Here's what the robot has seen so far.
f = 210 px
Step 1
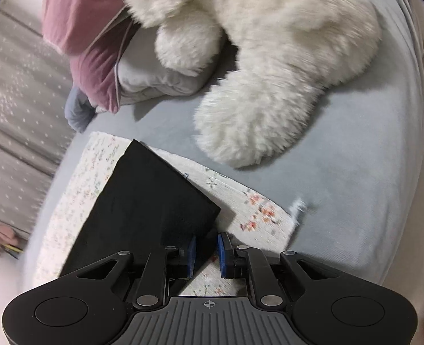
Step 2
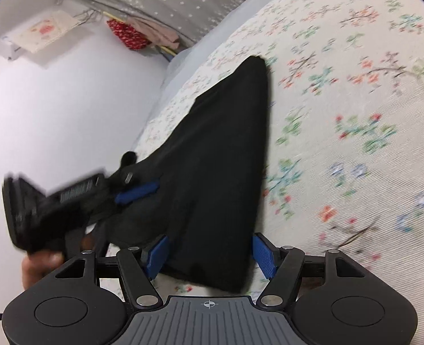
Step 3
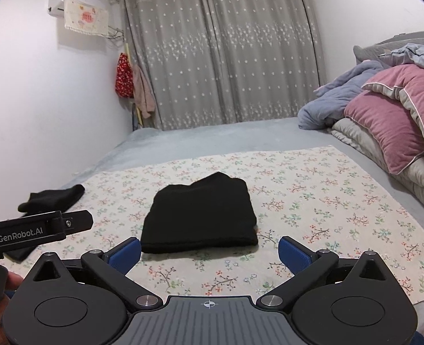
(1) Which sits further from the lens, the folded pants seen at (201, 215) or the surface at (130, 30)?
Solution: My answer is the surface at (130, 30).
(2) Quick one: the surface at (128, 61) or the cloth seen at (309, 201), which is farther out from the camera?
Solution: The more distant is the surface at (128, 61).
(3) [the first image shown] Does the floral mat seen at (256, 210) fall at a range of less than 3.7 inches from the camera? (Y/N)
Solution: N
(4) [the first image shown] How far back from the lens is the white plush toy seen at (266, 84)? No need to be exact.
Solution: Approximately 5 inches.
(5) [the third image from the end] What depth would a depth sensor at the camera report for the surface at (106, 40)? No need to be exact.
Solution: 10 inches.
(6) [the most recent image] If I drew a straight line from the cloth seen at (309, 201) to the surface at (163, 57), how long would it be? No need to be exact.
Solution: It's about 99 inches.
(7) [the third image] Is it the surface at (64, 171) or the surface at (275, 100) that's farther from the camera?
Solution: The surface at (275, 100) is further away.
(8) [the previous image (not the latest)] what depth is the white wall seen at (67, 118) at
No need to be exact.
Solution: It's about 56 inches away.
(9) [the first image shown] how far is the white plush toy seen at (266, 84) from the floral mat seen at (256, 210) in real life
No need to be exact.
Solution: My estimate is 3 inches.
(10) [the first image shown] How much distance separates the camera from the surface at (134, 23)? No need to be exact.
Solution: The surface at (134, 23) sits about 11 inches away.
